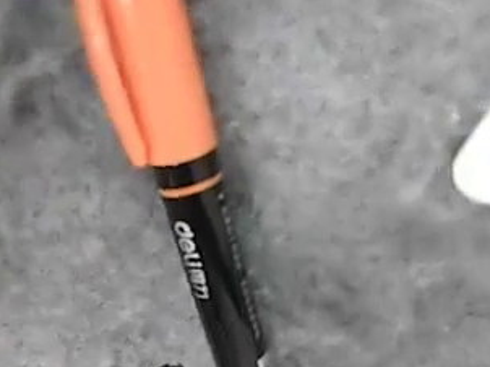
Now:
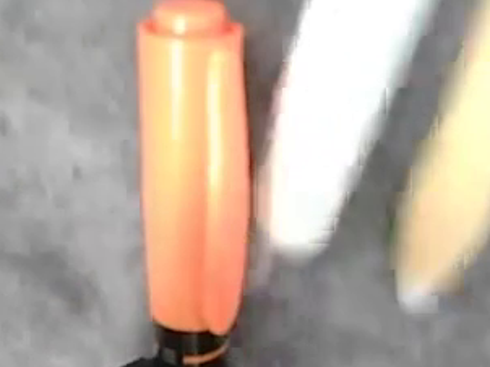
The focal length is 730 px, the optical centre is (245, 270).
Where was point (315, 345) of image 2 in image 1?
[456, 295]
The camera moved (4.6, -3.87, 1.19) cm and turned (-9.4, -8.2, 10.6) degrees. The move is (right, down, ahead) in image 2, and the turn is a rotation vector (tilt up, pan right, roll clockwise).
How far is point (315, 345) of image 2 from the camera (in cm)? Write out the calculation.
Match in image 1: (456, 295)
Lens distortion: small
Without the rotation = (456, 295) rotated by (9.4, 8.2, -10.6) degrees = (568, 121)
Disparity in x = 568 − 315 = 253 px
Pixels from centre = 568 − 245 = 323 px
Depth = (focal length × move right − pixels from centre × move ahead) / disparity = (730 × 4.6 − 323 × 1.19) / 253 = (3358 − 384.37) / 253 = 2973.63 / 253 = 11.8 cm
